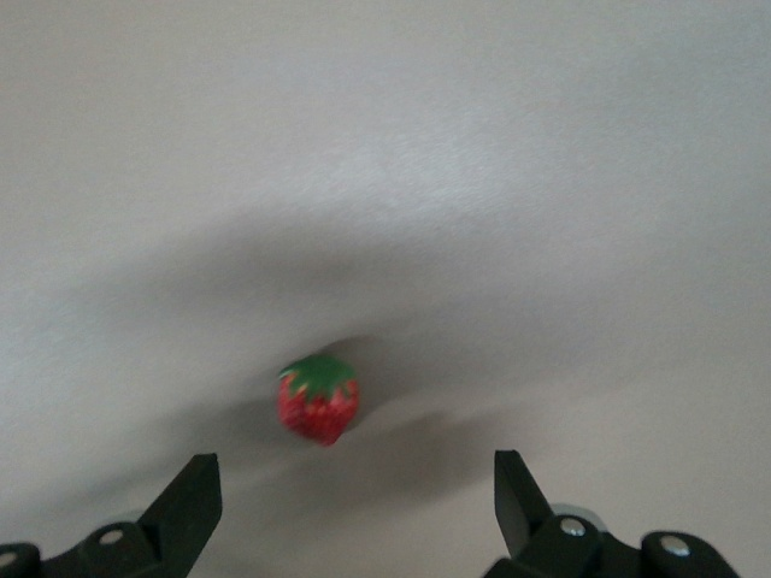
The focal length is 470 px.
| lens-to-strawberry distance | 7 in |
